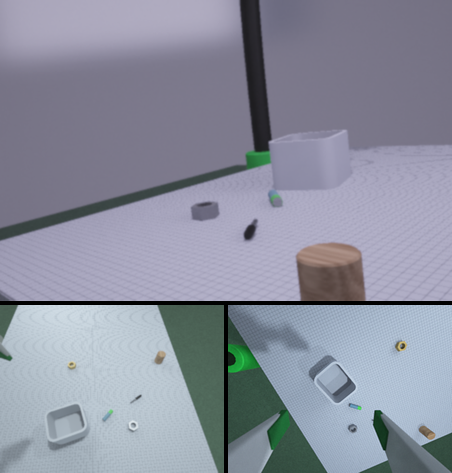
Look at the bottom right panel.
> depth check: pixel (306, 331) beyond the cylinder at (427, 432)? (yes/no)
No.
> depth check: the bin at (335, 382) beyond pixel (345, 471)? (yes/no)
No.
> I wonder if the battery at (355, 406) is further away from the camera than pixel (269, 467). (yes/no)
No.
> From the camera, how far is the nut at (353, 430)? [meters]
Close to 0.524m.
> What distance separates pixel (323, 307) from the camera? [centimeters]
That's 39.1cm.
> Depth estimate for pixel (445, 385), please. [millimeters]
Estimated at 520mm.
